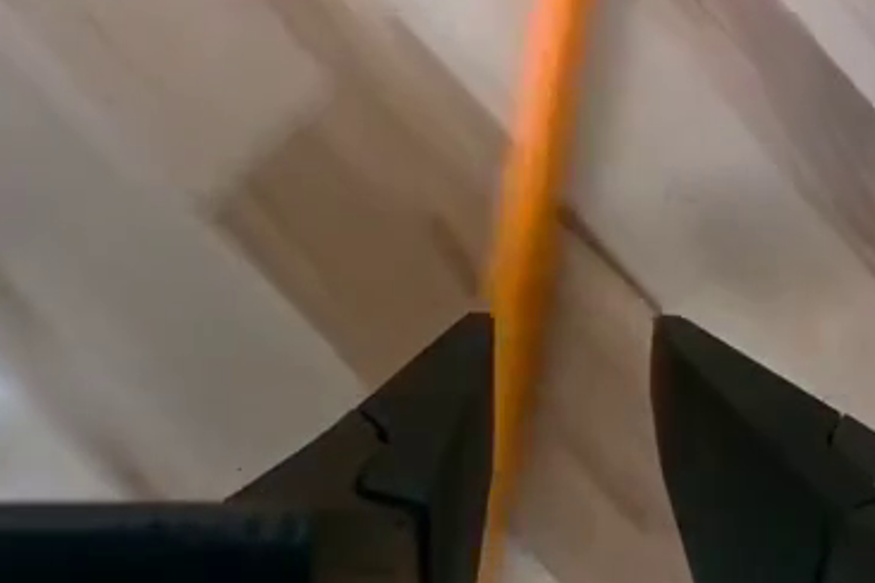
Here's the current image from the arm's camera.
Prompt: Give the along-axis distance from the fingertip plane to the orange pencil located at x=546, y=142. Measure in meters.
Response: 0.020

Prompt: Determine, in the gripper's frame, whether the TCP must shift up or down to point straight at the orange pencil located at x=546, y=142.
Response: up

